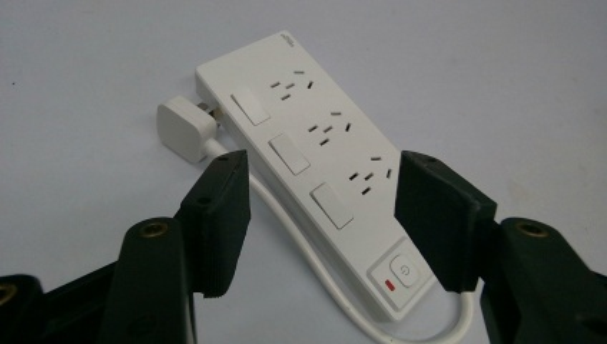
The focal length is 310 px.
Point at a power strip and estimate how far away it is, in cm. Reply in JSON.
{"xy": [322, 156], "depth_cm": 21.2}
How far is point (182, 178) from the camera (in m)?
0.211
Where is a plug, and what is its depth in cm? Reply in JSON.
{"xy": [186, 125], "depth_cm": 19.1}
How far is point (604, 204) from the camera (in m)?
0.282
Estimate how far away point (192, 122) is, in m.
0.189
